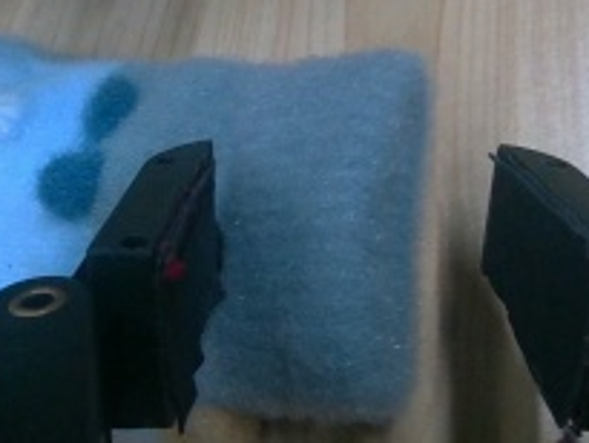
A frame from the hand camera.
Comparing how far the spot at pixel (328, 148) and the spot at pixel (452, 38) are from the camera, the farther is the spot at pixel (452, 38).
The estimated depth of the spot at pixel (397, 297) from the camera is 101 mm.
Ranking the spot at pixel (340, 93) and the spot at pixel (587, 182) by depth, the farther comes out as the spot at pixel (340, 93).
